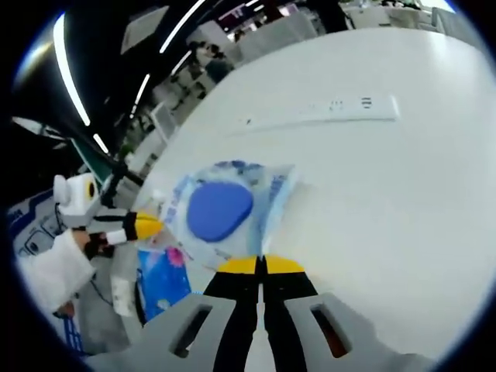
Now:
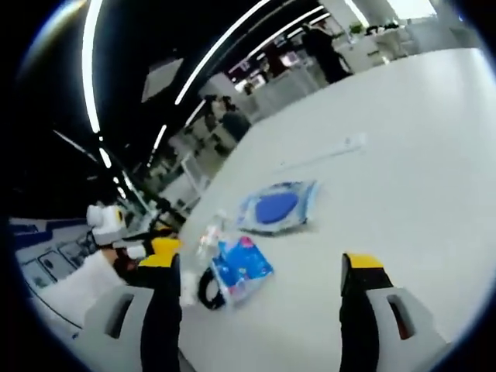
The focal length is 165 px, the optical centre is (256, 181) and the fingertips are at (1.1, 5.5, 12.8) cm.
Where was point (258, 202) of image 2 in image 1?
[196, 189]
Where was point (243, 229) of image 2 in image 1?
[171, 235]
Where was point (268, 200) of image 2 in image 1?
[207, 190]
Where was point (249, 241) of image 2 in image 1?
[178, 256]
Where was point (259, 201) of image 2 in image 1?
[197, 187]
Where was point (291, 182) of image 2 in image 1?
[244, 163]
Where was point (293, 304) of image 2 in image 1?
out of view
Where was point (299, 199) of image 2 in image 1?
[255, 204]
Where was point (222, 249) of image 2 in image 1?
[144, 263]
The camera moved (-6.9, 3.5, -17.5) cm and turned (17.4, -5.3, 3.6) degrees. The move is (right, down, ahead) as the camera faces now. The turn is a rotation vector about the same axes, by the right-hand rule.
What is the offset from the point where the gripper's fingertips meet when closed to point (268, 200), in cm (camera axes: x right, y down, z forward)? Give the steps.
Match in image 1: (207, 190)
Lens distortion: small
Without the rotation = (207, 190) rotated by (-17.4, 5.3, -3.6) degrees = (223, 245)
Disparity in x = 223 - 268 = -45 px
Pixels from centre = 223 - 256 = -33 px
Depth = (focal length * move right - pixels from centre * move ahead) / disparity = (165 * (-6.9) - (-33) * (-17.5)) / (-45) = (-1138.5 - 577.5) / (-45) = -1716 / (-45) = 38.1 cm
Right of the camera = (x - centre x) * depth / focal length = (268 - 256) * 38.1 / 165 = 2.8 cm
Down from the camera = (y - centre y) * depth / focal length = (200 - 181) * 38.1 / 165 = 4.4 cm
From the fingertips = (right, down, depth) - fingertips = (2.8, 4.4, 38.1) - (1.1, 5.5, 12.8) = (1.7, -1.1, 25.3) cm
Between the fingers? no
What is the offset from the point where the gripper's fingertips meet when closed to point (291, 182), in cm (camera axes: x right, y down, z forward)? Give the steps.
Match in image 1: (244, 163)
Lens distortion: small
Without the rotation = (244, 163) rotated by (-17.4, 5.3, -3.6) degrees = (260, 214)
Disparity in y = 214 - 182 = 32 px
Pixels from centre = 214 - 181 = 33 px
Depth = (focal length * move down - pixels from centre * move ahead) / disparity = (165 * 3.5 - 33 * (-17.5)) / 32 = (577.5 - (-577.5)) / 32 = 1155 / 32 = 36.1 cm
Right of the camera = (x - centre x) * depth / focal length = (291 - 256) * 36.1 / 165 = 7.7 cm
Down from the camera = (y - centre y) * depth / focal length = (182 - 181) * 36.1 / 165 = 0.2 cm
From the fingertips = (right, down, depth) - fingertips = (7.7, 0.2, 36.1) - (1.1, 5.5, 12.8) = (6.6, -5.3, 23.3) cm
Between the fingers? no
